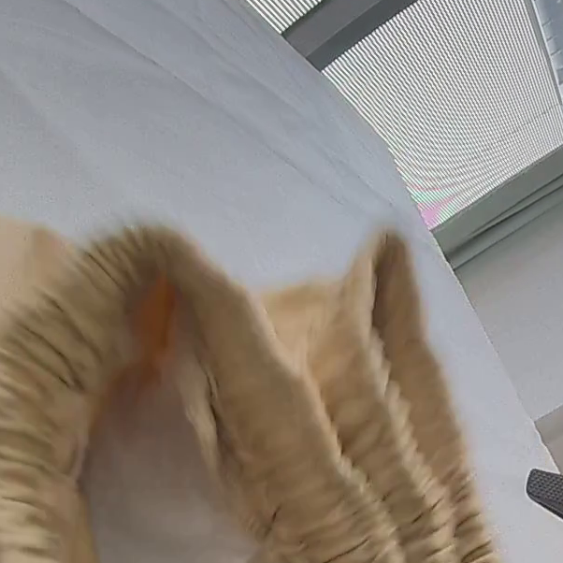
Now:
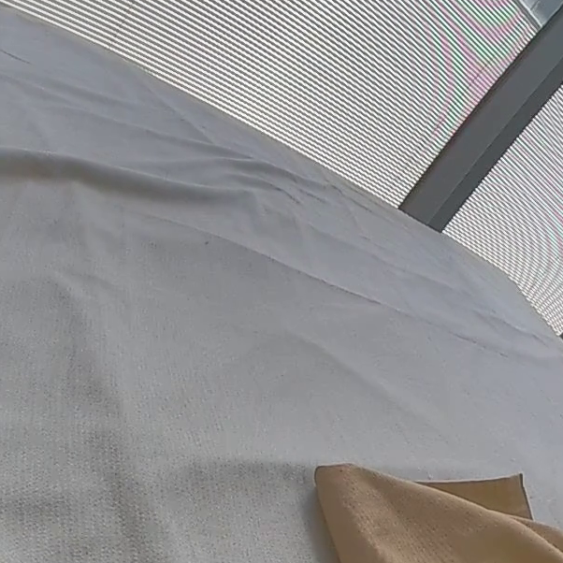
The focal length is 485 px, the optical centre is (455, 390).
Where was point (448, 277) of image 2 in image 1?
[298, 101]
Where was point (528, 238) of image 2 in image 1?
[409, 110]
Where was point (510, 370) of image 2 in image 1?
[330, 218]
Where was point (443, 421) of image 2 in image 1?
[169, 223]
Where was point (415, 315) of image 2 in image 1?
[211, 106]
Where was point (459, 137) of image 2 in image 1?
out of view
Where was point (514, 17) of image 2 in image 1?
out of view
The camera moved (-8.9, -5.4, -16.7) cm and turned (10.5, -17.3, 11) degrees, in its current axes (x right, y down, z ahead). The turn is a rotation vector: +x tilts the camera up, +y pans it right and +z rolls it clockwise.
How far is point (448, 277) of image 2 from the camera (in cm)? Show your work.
In image 1: (298, 101)
Lens distortion: too large to triangulate
Estimated depth ≈ 101.5 cm
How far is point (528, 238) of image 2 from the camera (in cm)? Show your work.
In image 1: (409, 110)
Lens distortion: too large to triangulate
Estimated depth ≈ 170.6 cm
